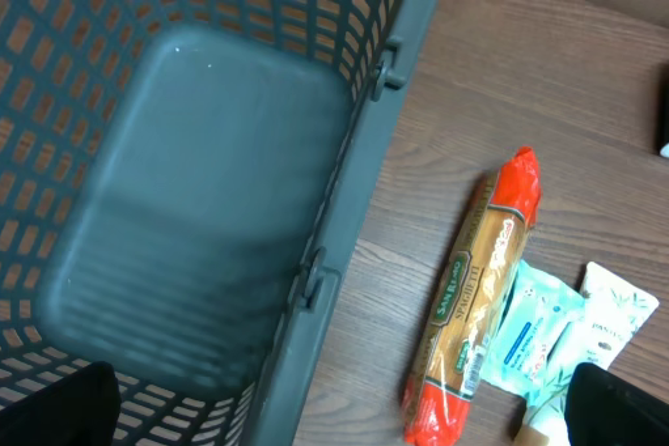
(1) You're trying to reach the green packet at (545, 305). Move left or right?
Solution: From what I can see, right.
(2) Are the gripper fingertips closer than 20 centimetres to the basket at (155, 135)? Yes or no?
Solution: no
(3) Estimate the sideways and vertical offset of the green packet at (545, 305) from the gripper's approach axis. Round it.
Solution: You'd move 21 centimetres to the right and 18 centimetres down.
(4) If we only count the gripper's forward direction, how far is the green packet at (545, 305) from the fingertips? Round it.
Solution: About 28 centimetres, forward only.
